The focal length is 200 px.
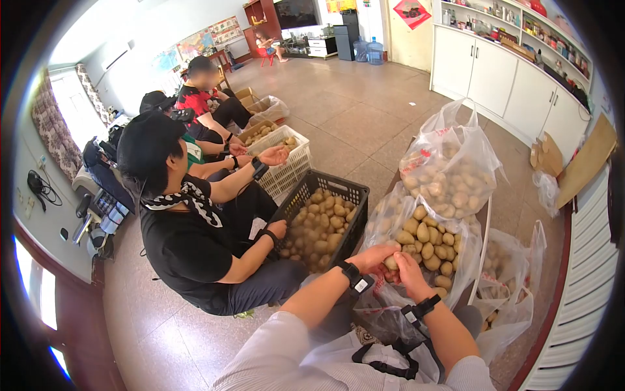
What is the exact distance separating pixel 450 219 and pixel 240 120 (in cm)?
177.6

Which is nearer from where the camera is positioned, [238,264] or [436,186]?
[238,264]

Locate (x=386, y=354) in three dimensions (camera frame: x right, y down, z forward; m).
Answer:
(0.164, 0.378, 0.359)

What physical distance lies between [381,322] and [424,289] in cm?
28.3

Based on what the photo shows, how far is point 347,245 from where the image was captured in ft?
3.07

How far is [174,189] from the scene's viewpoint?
1.495ft

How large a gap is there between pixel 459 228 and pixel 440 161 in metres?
0.36

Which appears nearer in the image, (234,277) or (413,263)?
(413,263)

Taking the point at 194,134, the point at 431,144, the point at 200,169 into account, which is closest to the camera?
the point at 431,144

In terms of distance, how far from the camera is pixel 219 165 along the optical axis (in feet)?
3.36

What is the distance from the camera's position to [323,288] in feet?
1.38

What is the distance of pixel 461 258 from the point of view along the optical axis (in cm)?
53.8

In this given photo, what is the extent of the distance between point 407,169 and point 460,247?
45.6 centimetres

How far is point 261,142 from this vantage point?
54.51 inches

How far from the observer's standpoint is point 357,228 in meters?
1.00

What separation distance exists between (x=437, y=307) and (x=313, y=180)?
0.86 metres

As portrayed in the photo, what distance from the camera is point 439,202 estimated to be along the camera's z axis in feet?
2.31

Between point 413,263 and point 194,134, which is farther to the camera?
point 194,134

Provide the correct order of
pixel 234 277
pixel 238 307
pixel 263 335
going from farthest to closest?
pixel 238 307 → pixel 234 277 → pixel 263 335

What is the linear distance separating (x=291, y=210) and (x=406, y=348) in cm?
81.9

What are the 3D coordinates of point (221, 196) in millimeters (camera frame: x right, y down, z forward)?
(-391, -12, 730)

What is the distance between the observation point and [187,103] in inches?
46.77

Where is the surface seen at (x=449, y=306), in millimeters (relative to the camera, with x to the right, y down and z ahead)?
(417, 344, 473)
